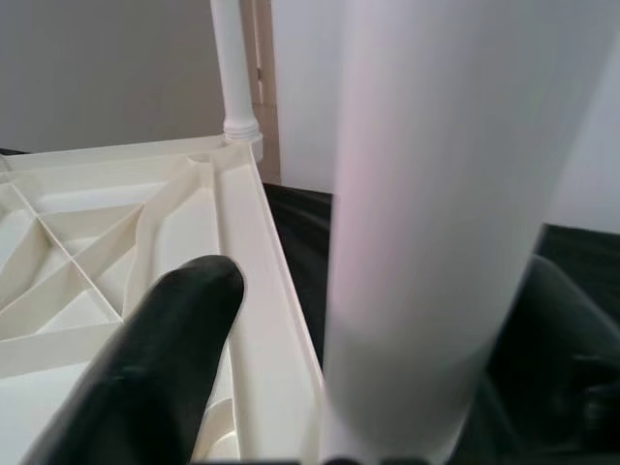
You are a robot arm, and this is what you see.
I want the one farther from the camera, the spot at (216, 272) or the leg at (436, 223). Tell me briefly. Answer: That would be the spot at (216, 272).
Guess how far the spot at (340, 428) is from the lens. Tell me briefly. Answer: The depth is 3 inches.
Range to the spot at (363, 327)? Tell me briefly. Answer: The spot at (363, 327) sits about 3 inches away.
